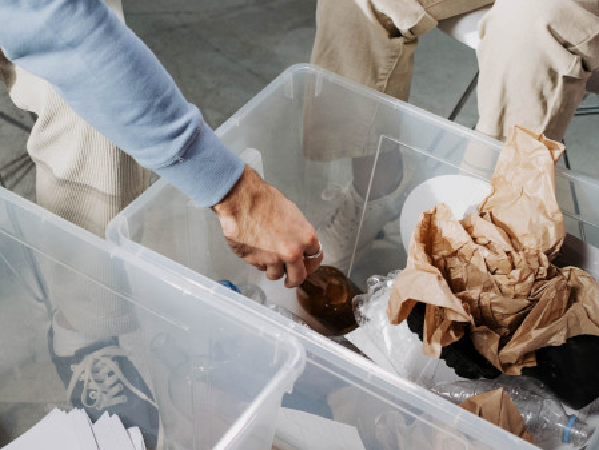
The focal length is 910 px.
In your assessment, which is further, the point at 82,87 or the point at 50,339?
the point at 50,339

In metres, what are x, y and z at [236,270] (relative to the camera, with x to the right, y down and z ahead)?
(-0.08, 0.06, 1.20)

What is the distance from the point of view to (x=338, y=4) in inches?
47.9

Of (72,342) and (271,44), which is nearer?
(72,342)

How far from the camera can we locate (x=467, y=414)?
0.79 m

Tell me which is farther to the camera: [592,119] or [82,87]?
[592,119]

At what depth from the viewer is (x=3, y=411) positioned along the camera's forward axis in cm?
116

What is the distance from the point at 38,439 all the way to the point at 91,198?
30 cm

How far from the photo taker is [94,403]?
3.59 ft

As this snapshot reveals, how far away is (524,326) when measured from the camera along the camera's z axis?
94 cm

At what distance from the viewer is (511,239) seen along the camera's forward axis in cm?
97

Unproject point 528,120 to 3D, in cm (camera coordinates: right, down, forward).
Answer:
(28, -13, 113)

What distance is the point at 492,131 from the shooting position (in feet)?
3.80

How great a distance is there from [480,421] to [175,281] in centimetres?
31

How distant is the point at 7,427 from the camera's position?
45.4 inches

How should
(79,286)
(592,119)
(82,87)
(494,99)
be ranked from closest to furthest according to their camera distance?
(82,87) → (79,286) → (494,99) → (592,119)

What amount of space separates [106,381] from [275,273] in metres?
0.28

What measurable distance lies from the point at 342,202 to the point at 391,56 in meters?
0.21

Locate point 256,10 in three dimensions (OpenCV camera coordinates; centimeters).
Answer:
(-9, -47, 201)

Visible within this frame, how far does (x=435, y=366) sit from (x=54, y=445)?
18.2 inches

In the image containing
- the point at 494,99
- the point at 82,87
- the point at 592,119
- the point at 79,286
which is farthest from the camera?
the point at 592,119

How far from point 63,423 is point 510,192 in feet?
1.94

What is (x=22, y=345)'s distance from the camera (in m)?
1.12
